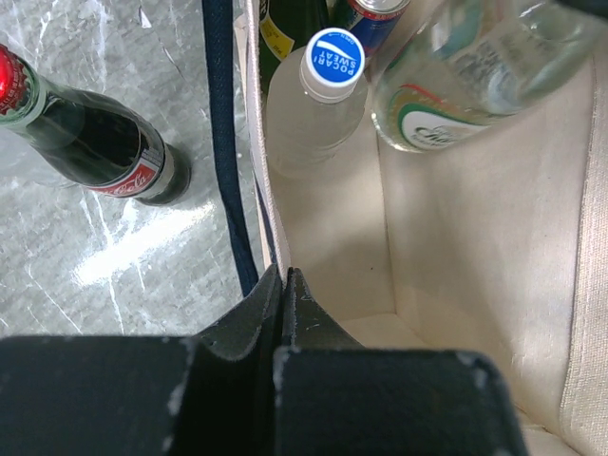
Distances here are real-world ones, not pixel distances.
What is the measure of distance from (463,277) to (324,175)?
7.02 inches

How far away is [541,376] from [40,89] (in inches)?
10.37

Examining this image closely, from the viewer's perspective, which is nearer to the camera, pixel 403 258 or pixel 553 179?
pixel 553 179

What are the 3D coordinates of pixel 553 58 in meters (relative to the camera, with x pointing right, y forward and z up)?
(0.099, 0.146, 0.068)

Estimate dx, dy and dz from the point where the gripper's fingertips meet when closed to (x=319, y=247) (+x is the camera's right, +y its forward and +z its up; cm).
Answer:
(2.3, 23.5, 0.0)

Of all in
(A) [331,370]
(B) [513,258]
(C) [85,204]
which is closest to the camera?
(A) [331,370]

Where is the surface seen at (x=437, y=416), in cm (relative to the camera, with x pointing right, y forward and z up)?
(1.1, 3.0, -1.5)

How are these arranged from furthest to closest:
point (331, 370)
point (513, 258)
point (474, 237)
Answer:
point (474, 237) > point (513, 258) > point (331, 370)

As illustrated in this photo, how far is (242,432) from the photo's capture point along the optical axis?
0.061m

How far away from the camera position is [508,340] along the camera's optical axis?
8.34 inches

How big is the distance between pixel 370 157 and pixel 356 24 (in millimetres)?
141

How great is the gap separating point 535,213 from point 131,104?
1.178ft

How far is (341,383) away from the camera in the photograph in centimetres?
3.2

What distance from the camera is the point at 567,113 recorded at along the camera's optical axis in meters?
0.174

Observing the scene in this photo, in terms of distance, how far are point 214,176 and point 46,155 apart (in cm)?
19.6

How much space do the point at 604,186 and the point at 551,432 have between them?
4.77 inches

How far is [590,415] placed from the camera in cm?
16.4

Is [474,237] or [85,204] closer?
[474,237]

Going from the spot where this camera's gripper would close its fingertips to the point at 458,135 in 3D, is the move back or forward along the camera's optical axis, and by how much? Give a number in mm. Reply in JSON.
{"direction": "forward", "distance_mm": 62}

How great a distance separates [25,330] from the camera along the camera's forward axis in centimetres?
35.5

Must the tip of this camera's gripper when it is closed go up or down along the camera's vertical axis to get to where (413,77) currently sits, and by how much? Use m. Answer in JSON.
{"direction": "up", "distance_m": 0.100}

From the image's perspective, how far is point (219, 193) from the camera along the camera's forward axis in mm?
376

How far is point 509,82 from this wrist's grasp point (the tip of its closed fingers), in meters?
0.125

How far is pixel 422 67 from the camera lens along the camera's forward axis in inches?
7.50

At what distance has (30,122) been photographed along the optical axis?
149 mm

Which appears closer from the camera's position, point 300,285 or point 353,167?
point 300,285

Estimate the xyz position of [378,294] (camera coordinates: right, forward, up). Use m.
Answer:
(0.080, 0.392, -0.068)
